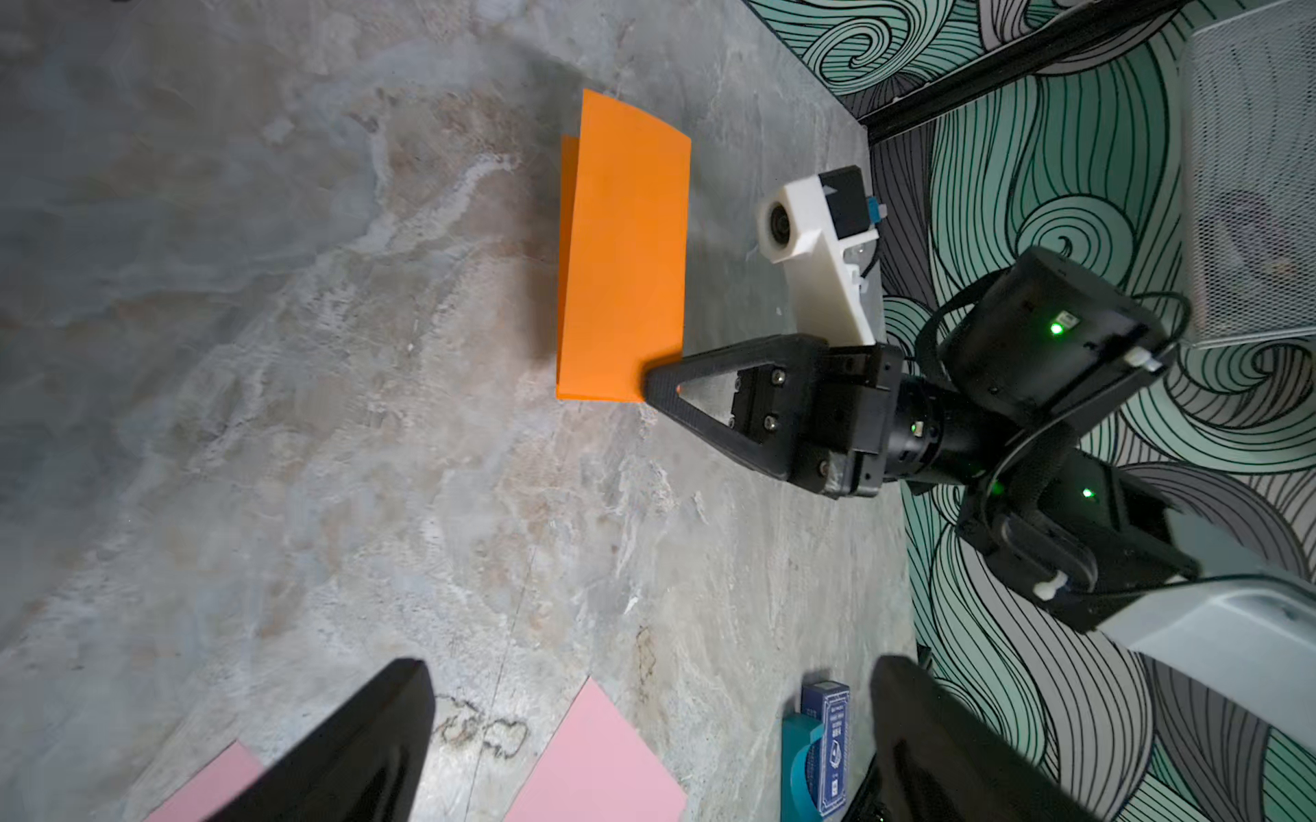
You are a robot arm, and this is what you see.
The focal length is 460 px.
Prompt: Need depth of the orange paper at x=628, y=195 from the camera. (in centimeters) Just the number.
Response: 21.4

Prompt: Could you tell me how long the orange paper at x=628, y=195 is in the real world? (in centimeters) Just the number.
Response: 13.1

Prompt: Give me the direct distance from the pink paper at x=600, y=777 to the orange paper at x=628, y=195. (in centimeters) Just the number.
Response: 27.2

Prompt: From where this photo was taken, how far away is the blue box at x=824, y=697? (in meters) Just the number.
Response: 0.388

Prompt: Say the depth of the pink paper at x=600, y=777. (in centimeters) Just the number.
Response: 23.7

